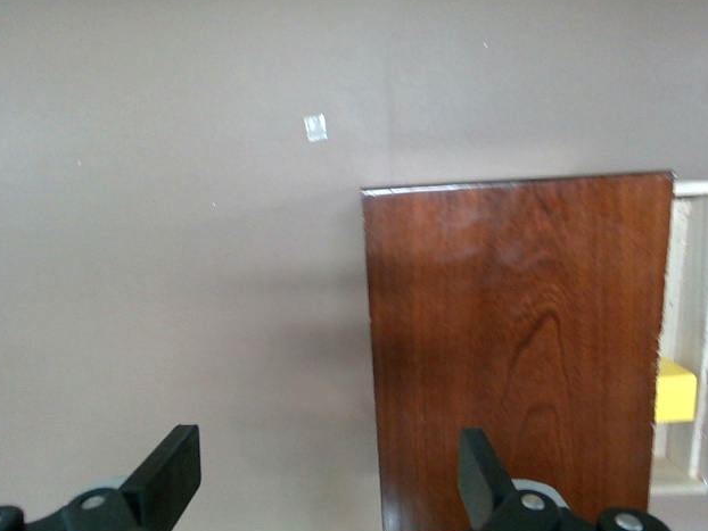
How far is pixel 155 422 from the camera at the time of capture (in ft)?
2.126

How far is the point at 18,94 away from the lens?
22.26 inches

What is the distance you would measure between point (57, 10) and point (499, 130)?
56.2 cm

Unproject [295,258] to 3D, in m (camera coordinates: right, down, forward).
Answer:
(-0.078, -0.009, 0.592)

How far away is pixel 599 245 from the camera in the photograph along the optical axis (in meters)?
0.364

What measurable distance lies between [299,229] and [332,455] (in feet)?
1.106

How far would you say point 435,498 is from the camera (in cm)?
42.0

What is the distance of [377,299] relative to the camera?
1.250 ft

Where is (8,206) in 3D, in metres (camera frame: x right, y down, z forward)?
(-0.465, -0.079, 0.594)

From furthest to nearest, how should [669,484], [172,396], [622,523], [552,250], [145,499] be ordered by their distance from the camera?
[172,396]
[669,484]
[552,250]
[145,499]
[622,523]

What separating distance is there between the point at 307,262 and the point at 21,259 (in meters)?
0.398

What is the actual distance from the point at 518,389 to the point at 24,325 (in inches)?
26.02

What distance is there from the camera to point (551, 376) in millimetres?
389

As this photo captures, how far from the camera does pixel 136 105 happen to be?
56.2 centimetres

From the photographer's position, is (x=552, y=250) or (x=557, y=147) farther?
(x=557, y=147)

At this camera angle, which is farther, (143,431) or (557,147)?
(143,431)

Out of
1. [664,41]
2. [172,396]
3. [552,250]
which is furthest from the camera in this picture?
[172,396]

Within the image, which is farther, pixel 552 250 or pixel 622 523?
pixel 552 250

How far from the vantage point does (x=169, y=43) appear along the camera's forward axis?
1.791 feet

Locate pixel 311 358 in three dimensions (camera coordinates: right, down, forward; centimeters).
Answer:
(-6.0, 13.1, 61.9)

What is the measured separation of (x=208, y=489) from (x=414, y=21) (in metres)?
0.714

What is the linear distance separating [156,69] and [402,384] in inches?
19.00

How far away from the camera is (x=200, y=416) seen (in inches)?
25.30
